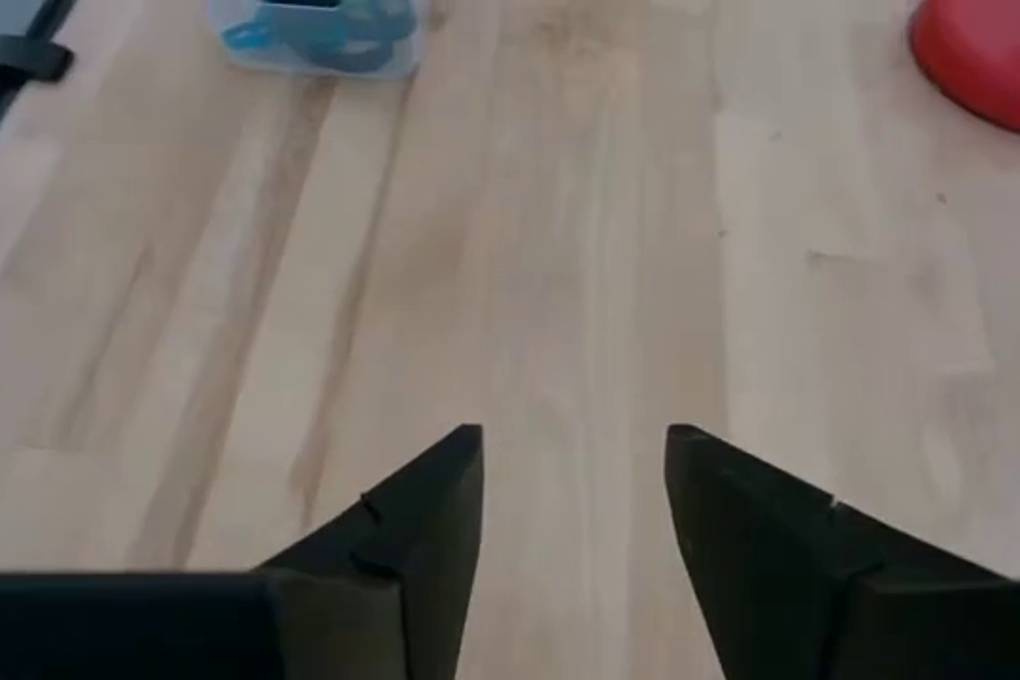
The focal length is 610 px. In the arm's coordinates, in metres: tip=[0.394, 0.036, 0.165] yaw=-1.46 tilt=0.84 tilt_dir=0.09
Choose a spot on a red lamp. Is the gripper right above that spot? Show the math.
Red lamp: at (1015, 55)
Spot straight below the gripper: (531, 571)
Gap right in the picture ~ 0.297 m
Gap up in the picture ~ 0.292 m
Picture right, in the arm's axes = (cos(yaw), sin(yaw)) = (cos(-1.46), sin(-1.46)) = (0.111, -0.994)
Picture up, in the arm's axes = (-sin(yaw), cos(yaw)) = (0.994, 0.111)
Move = gap right * picture right + gap up * picture up = 0.297 * (0.111, -0.994) + 0.292 * (0.994, 0.111) = (0.323, -0.263) m
Target = tip + move = (0.394, 0.036) + (0.323, -0.263) = (0.717, -0.227) m
Distance to move = sqrt(0.323**2 + (-0.263)**2) = 0.417 m
Lined up (within 0.02 m)? 0.417 >= 0.02, so no
